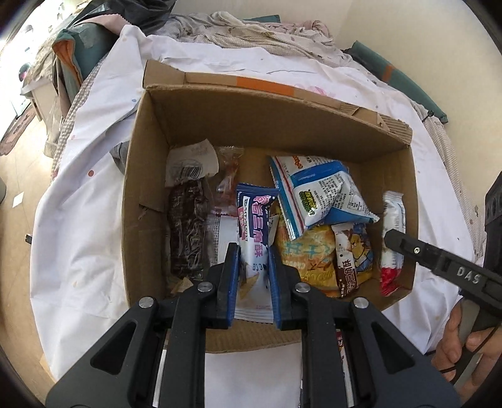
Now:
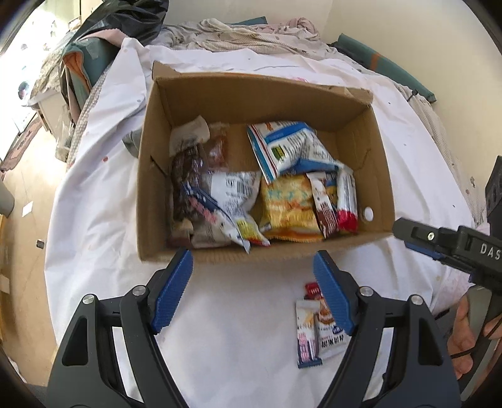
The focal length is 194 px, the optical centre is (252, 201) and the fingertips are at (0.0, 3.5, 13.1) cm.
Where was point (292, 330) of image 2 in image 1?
[295, 380]
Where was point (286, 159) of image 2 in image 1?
[317, 210]
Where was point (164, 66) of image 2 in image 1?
[163, 65]
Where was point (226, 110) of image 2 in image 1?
[240, 133]
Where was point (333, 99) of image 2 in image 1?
[370, 133]
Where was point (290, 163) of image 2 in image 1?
[320, 216]
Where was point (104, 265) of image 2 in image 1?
[93, 310]
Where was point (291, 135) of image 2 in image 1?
[324, 178]
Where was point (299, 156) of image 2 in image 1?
[331, 206]
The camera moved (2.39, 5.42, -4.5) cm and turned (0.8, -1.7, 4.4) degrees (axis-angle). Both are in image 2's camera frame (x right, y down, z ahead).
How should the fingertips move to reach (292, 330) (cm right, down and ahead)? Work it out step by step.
Match in image 1: (295, 380)
Lens distortion: too large to triangulate
Depth by eye ~ 18.9 cm
Right of the camera ~ 4.7 cm
Down from the camera ~ 15.3 cm
Offset = (right, down, depth) - fingertips = (4.7, 15.3, 18.9) - (0.0, 3.5, 13.1) = (4.7, 11.8, 5.8) cm
Between the fingers? no
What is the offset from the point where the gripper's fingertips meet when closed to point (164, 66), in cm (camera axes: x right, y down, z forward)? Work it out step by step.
Match in image 1: (163, 65)
Lens distortion: too large to triangulate
Depth by eye ~ 17.2 cm
Right of the camera ~ -10.4 cm
Down from the camera ~ -16.1 cm
Offset = (right, down, depth) - fingertips = (-10.4, -16.1, 17.2) - (0.0, 3.5, 13.1) = (-10.4, -19.6, 4.1) cm
Between the fingers? no
